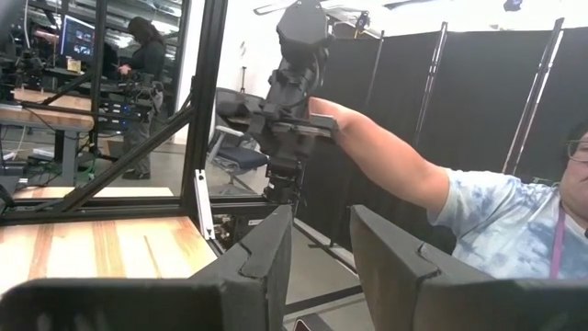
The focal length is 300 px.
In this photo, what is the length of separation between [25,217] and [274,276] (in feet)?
2.02

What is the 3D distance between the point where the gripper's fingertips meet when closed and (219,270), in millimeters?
55

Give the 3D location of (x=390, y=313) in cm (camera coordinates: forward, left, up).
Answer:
(7.4, -2.4, -3.6)

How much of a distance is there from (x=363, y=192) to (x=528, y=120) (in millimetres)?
1114

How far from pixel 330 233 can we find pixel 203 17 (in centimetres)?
218.1

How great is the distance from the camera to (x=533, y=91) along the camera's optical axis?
4.649 ft

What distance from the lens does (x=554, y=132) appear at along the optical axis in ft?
4.44

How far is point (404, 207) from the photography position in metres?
1.97

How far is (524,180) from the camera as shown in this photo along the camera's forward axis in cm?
143.3

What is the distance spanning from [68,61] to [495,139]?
11.783ft

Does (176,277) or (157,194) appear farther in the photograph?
(157,194)

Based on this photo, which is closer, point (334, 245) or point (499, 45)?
point (499, 45)

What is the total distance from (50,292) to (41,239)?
0.57 metres

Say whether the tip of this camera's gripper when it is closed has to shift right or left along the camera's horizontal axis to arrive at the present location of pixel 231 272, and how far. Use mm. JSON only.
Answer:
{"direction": "left", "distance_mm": 23}

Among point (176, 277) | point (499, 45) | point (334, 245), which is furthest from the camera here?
point (334, 245)

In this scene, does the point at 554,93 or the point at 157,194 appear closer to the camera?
the point at 157,194

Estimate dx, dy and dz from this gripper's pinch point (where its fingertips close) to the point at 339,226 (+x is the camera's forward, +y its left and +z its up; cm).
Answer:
(233.8, -34.8, -46.0)

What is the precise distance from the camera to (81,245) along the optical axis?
46.6cm

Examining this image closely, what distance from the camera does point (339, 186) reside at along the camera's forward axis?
245.2cm

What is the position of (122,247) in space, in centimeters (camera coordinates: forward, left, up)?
(48.1, 28.3, -13.0)

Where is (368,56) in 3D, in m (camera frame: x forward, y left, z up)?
(2.157, -0.531, 0.812)

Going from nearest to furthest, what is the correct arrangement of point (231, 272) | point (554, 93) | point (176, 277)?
point (231, 272), point (176, 277), point (554, 93)

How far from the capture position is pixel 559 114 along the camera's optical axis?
4.410 ft

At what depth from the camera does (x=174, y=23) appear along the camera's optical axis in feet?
11.76

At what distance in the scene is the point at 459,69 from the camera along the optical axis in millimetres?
1674

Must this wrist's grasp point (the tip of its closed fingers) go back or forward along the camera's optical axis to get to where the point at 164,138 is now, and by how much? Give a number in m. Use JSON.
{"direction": "forward", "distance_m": 0.469}

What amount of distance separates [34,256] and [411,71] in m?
1.99
